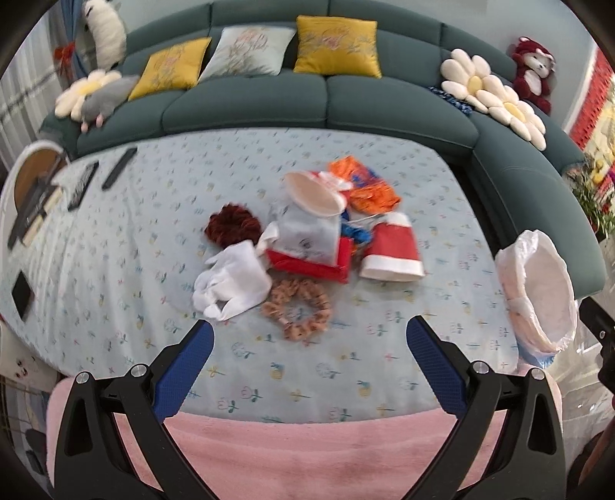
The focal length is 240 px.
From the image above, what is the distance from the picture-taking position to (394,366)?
0.780 feet

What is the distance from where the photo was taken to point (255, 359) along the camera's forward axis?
0.239 m

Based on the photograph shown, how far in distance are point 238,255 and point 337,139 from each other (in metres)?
0.367

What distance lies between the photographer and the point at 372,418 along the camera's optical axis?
205 mm

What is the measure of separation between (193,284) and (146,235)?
0.456ft

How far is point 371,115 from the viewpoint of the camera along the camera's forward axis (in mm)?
775

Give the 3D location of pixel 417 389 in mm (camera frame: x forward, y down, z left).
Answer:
(221, 162, -127)

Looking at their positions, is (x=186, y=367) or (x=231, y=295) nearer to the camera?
(x=186, y=367)

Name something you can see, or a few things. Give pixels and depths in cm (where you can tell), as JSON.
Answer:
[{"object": "tan scrunchie", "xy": [298, 314], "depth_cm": 27.2}, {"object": "grey-white pouch", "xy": [308, 235], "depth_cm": 28.8}, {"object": "orange wrapper", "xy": [365, 185], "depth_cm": 39.1}, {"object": "pink blanket", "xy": [308, 454], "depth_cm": 15.6}, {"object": "white-lined trash bin", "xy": [538, 285]}, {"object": "phone", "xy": [22, 294]}]

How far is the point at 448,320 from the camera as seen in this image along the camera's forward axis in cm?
26.8

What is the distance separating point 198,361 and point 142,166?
0.533m

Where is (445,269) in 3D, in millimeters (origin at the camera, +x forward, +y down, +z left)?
(312, 29, -206)

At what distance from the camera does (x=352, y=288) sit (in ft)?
0.960

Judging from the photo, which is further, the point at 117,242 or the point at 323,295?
the point at 117,242

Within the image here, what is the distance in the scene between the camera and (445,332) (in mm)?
259

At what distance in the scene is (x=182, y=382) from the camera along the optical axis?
0.073 meters

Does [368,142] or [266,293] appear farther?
[368,142]
